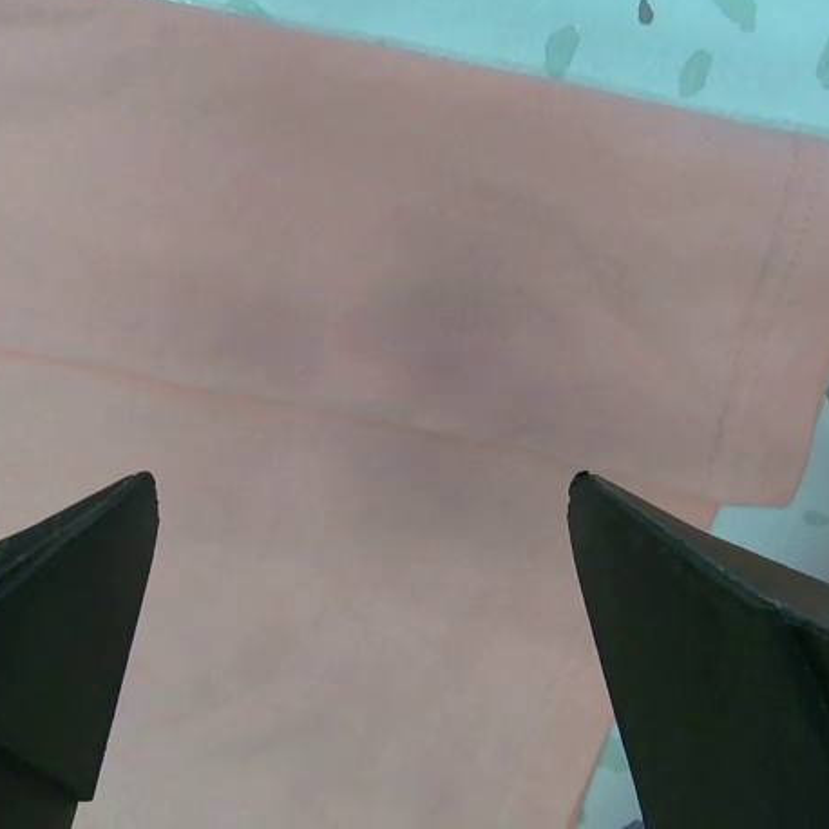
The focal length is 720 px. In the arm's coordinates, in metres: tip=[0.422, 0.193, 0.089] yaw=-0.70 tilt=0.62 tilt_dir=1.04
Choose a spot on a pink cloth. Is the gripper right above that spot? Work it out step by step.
Pink cloth: pixel (346, 286)
Going straight down, the gripper lands at: (393, 398)
Offset right in the picture ≈ -0.014 m
Offset up in the picture ≈ 0.034 m
Picture right, in the arm's axes = (cos(yaw), sin(yaw)) = (cos(-0.70), sin(-0.70)) = (0.765, -0.644)
Picture up, in the arm's axes = (-sin(yaw), cos(yaw)) = (0.644, 0.765)
Move = offset right * picture right + offset up * picture up = -0.014 * (0.765, -0.644) + 0.034 * (0.644, 0.765) = (0.011, 0.035) m
Goal = tip + move = (0.422, 0.193) + (0.011, 0.035) = (0.433, 0.228) m
Length of the move = sqrt(0.011^2 + 0.035^2) = 0.037 m
Lined up (within 0.02 m)? 0.037 >= 0.02, so no
